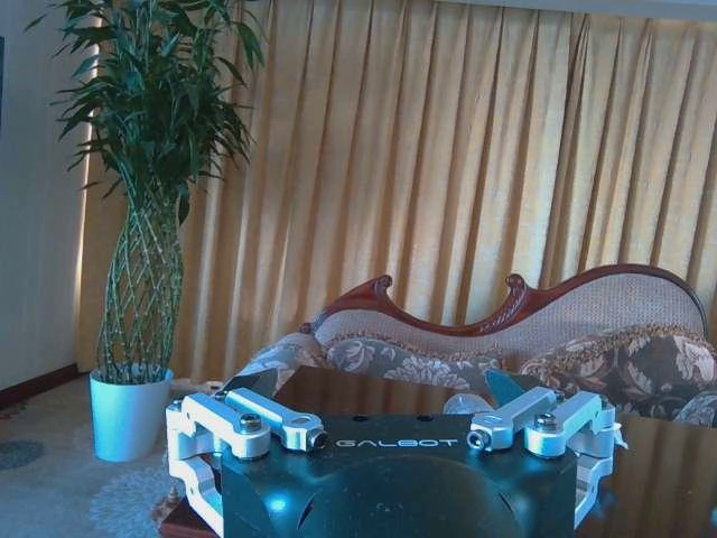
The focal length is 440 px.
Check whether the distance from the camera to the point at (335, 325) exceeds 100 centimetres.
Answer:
Yes.
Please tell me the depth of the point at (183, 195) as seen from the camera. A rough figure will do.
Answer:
Approx. 200 centimetres.
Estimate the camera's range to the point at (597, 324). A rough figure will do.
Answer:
Approx. 179 centimetres.
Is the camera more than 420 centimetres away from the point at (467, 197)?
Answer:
No.
